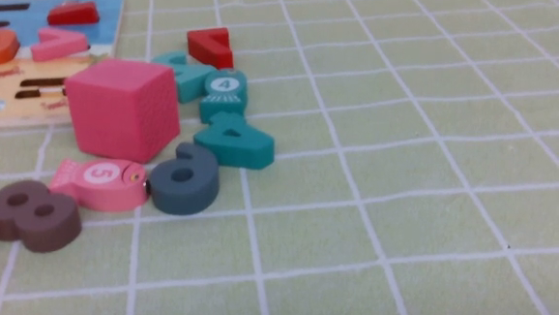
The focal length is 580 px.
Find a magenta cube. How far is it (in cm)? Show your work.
Location: (123, 109)
Opposite edges: (71, 115), (178, 107)
Size in the image = √((178 − 71)² + (115 − 107)²) = 107 px
Real size ≈ 5.3 cm
Depth = focal length × real size ÷ size in the image = 580 × 5.3 ÷ 107 = 28.7 cm
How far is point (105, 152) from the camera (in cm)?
29.1
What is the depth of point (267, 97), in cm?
34.2
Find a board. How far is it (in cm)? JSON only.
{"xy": [104, 10], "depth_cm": 43.3}
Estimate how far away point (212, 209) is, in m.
0.266
